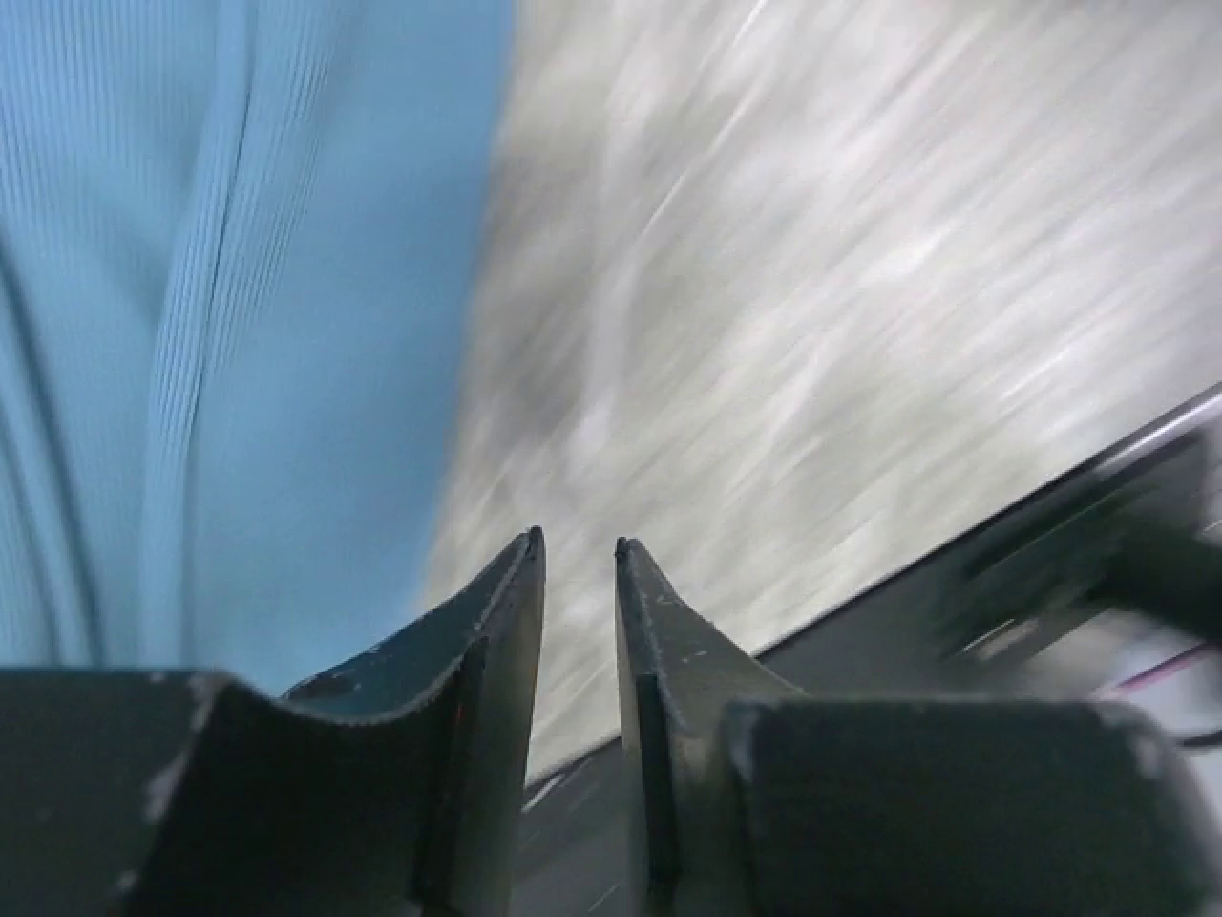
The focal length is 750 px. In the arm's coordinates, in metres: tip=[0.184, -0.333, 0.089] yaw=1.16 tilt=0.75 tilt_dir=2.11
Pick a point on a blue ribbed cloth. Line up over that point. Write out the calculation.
Blue ribbed cloth: at (243, 182)
Spot straight below the gripper: (458, 452)
Offset right in the picture: about -0.049 m
Offset up in the picture: about 0.072 m
Picture right, in the arm's axes = (cos(yaw), sin(yaw)) = (cos(1.16), sin(1.16)) = (0.399, 0.917)
Picture up, in the arm's axes = (-sin(yaw), cos(yaw)) = (-0.917, 0.399)
Move = offset right * picture right + offset up * picture up = -0.049 * (0.399, 0.917) + 0.072 * (-0.917, 0.399) = (-0.086, -0.016) m
Target = tip + move = (0.184, -0.333) + (-0.086, -0.016) = (0.098, -0.349) m
Distance to move = sqrt((-0.086)^2 + (-0.016)^2) = 0.087 m
Lined up already (within 0.02 m)? 0.087 >= 0.02, so no
